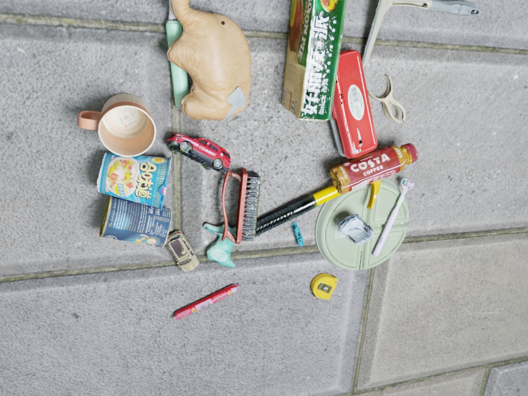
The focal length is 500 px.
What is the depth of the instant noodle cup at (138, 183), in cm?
87.3
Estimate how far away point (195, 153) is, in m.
0.89
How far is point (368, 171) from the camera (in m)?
0.97
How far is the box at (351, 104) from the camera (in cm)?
97.7
